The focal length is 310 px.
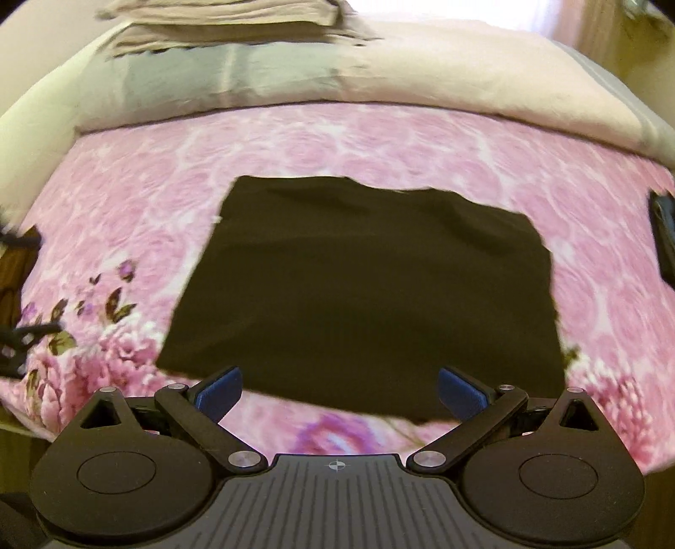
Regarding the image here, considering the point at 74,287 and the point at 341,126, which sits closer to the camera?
the point at 74,287

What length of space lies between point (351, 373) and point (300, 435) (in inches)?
3.22

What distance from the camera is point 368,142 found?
0.503m

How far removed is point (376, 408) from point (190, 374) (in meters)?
0.196

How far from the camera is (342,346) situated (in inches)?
12.38

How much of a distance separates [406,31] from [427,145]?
1.495ft

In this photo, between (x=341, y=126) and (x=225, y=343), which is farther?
(x=341, y=126)

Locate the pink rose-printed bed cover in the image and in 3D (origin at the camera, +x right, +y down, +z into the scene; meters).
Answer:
(380, 144), at (0.083, -0.257, 0.501)

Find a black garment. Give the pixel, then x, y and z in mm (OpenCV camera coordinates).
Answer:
[363,296], at (33, 6, 337)

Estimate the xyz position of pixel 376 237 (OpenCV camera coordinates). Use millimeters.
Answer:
(54, -66, 380)

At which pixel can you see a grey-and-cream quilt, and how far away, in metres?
(236, 80), 0.536 metres

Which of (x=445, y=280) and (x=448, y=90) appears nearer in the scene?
(x=445, y=280)

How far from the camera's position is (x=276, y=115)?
55.8 centimetres

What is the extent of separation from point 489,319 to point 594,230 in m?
0.325

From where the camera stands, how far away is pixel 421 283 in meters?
0.344

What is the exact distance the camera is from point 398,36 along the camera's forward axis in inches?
23.35

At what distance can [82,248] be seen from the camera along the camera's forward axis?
0.415 metres

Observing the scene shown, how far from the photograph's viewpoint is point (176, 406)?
2.99 inches

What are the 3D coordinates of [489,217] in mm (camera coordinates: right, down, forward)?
(223, -104, 397)

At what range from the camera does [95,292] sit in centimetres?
36.5
